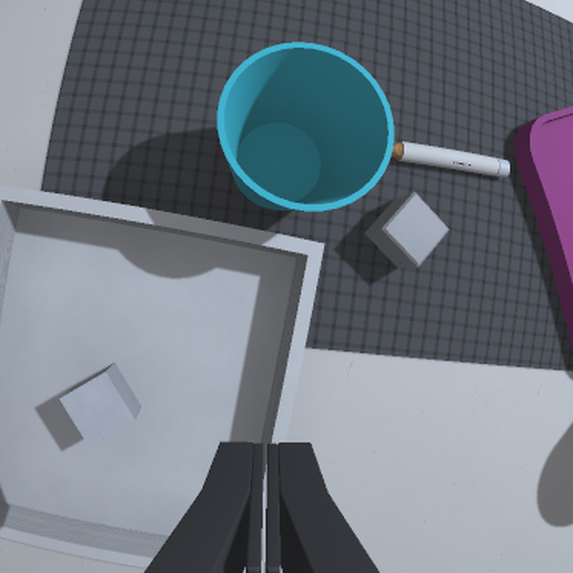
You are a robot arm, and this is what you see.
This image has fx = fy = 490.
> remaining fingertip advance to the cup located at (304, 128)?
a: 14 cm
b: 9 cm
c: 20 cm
c: 20 cm
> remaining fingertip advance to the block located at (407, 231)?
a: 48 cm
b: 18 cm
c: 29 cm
b: 18 cm
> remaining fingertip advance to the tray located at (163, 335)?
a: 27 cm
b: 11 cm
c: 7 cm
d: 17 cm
d: 17 cm
